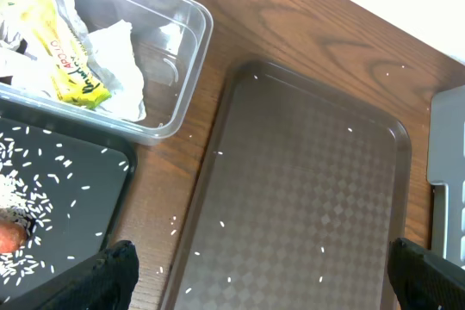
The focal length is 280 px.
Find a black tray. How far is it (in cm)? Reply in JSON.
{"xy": [71, 240], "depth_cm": 26.7}
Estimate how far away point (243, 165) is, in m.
0.341
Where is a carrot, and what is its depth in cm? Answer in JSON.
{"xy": [4, 236], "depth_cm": 23.3}
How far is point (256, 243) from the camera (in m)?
0.331
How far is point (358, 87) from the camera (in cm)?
43.1
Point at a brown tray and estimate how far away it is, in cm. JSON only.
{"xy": [297, 213], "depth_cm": 35.6}
